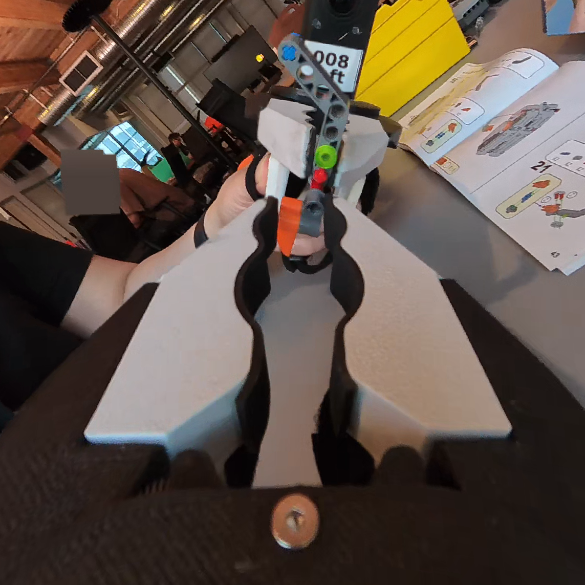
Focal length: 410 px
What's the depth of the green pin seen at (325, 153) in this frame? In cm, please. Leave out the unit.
14.3
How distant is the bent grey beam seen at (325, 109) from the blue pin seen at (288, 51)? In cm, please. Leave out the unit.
2.2
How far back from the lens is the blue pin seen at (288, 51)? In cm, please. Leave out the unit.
12.0
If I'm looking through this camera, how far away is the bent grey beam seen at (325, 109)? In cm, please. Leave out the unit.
13.1
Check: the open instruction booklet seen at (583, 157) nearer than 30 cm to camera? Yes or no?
Yes
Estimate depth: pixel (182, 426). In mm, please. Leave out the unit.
69
